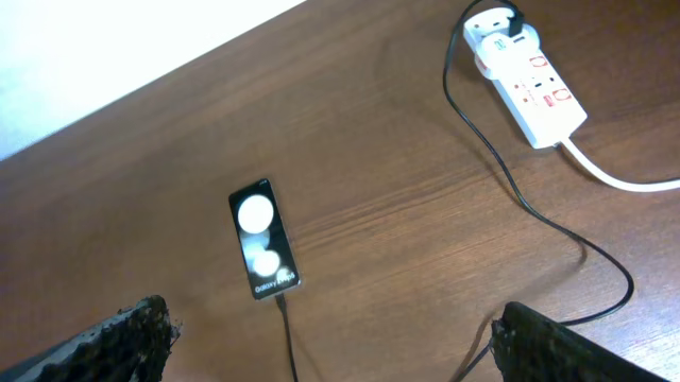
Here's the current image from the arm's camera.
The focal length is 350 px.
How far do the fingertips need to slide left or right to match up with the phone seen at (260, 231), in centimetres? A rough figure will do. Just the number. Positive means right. -11
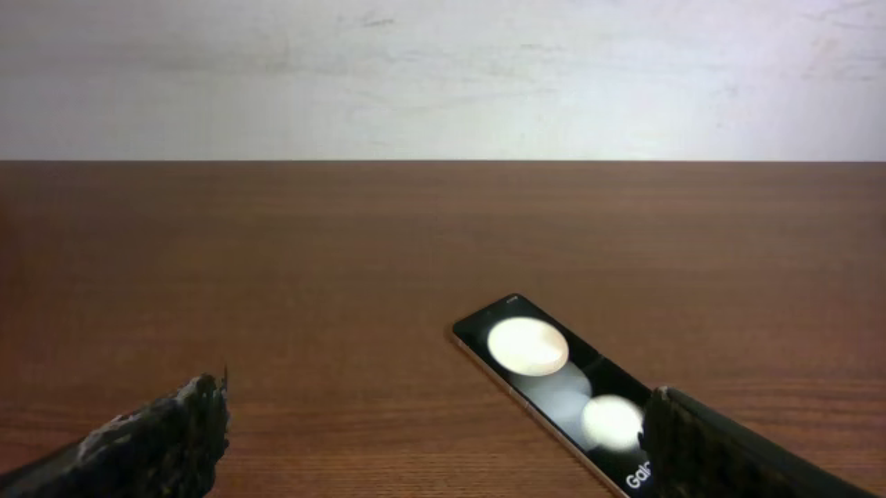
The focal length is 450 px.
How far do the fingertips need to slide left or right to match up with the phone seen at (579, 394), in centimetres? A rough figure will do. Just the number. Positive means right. 9
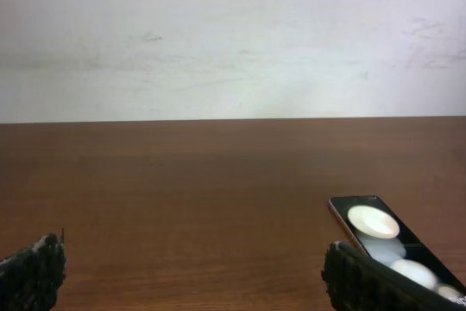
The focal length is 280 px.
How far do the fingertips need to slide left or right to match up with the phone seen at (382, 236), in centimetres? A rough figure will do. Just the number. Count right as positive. 21
